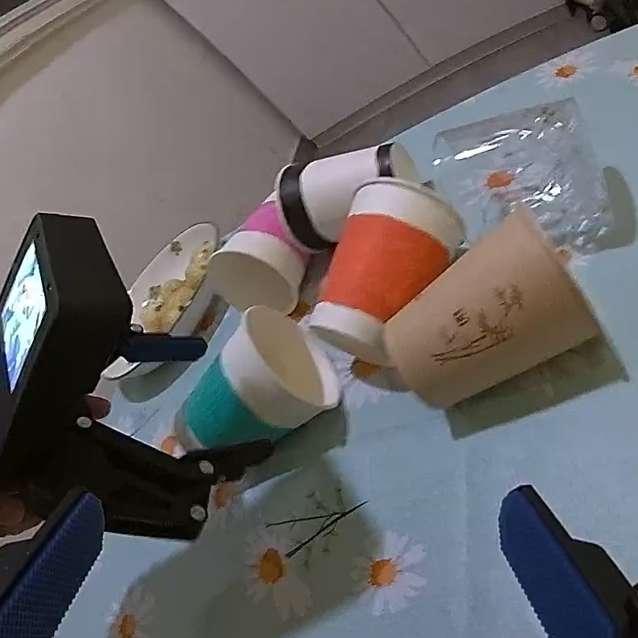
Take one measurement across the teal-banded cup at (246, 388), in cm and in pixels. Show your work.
Physical size ≈ 6.3 cm
Edges: (211, 364), (301, 425)
Size in pixels = sqrt((301 - 211)^2 + (425 - 364)^2) = 109 px
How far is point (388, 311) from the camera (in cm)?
25.1
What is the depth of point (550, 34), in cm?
106.1
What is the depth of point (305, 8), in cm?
120.4
